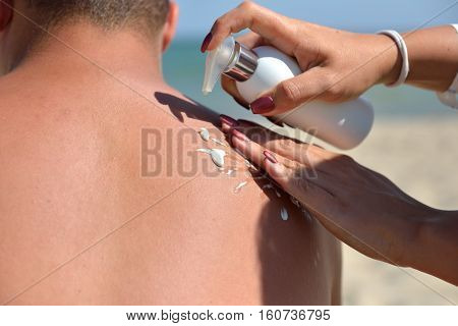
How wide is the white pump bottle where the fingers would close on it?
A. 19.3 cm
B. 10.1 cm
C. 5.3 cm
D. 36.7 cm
C. 5.3 cm
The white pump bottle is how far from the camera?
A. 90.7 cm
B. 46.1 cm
A. 90.7 cm
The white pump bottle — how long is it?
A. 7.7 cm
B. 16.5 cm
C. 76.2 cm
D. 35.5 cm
B. 16.5 cm
